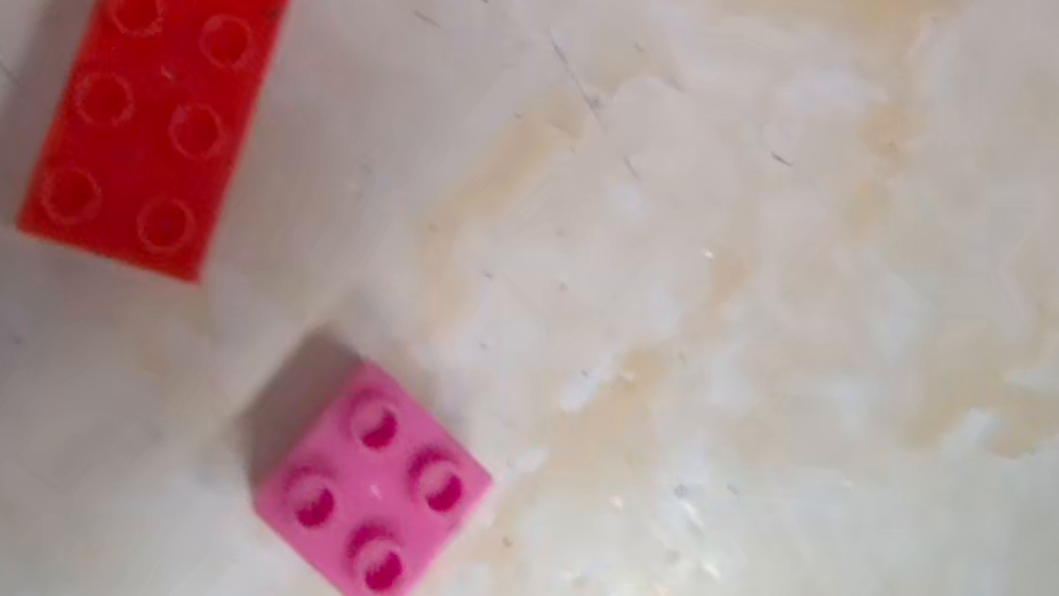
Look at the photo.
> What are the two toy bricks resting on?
A pale, mottled surface.
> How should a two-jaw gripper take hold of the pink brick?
Turn the jaws to line up with two opposite flat sides, then close gently.
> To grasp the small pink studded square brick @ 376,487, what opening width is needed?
0.033 meters.
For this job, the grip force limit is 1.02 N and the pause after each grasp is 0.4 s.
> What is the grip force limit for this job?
The grip force limit is 1.02 N.
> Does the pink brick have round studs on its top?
Yes, it does.
